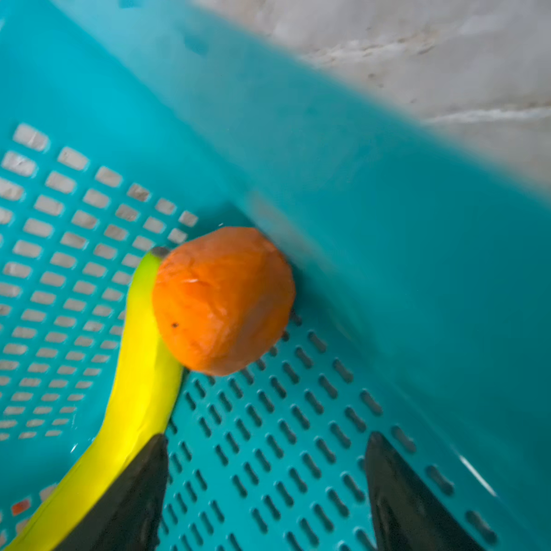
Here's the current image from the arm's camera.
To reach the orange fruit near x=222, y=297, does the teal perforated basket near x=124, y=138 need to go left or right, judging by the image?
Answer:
Right.
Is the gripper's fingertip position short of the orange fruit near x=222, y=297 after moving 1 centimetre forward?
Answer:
Yes.
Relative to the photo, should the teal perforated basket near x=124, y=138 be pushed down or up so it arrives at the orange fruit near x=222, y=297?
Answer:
Down.
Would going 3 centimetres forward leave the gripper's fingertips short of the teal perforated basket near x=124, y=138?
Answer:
Yes.
